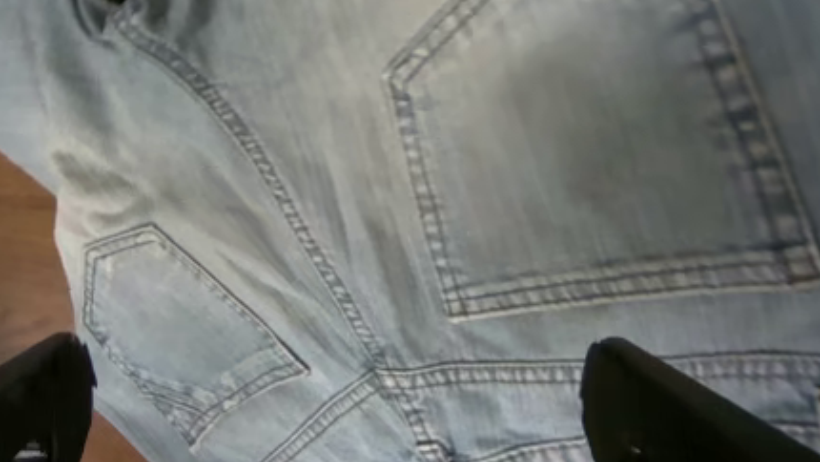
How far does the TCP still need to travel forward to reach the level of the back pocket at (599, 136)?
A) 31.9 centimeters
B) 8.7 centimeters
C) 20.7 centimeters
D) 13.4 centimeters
D
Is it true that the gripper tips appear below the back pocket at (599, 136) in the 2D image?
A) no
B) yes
B
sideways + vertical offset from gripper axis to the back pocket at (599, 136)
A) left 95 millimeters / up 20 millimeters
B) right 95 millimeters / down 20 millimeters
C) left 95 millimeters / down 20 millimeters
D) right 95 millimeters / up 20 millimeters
B
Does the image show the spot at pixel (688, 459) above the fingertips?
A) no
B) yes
A
